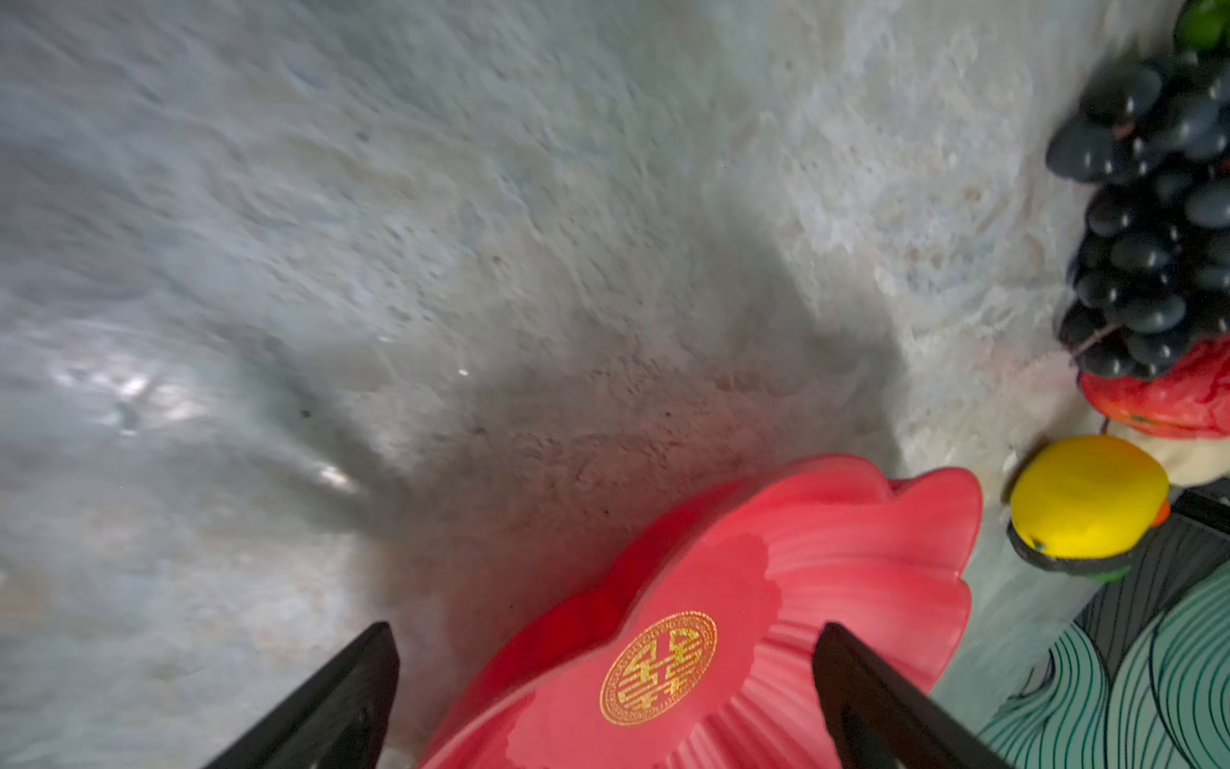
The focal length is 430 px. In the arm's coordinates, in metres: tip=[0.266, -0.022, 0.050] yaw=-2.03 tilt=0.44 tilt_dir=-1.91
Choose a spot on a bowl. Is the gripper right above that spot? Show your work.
Bowl: at (732, 600)
Spot straight below the gripper: (538, 515)
Gap right in the image ≈ 0.069 m
Gap up in the image ≈ -0.049 m
Image right, in the arm's axes = (cos(yaw), sin(yaw)) = (cos(-2.03), sin(-2.03)) = (-0.443, -0.896)
Image up, in the arm's axes = (-sin(yaw), cos(yaw)) = (0.896, -0.443)
Move = gap right × image right + gap up × image up = 0.069 × (-0.443, -0.896) + (-0.049) × (0.896, -0.443) = (-0.074, -0.040) m
Goal = tip + move = (0.266, -0.022) + (-0.074, -0.040) = (0.192, -0.062) m
Length of the move = √((-0.074)² + (-0.040)²) = 0.084 m
Lined up (within 0.02 m)? 0.084 ≥ 0.02, so no
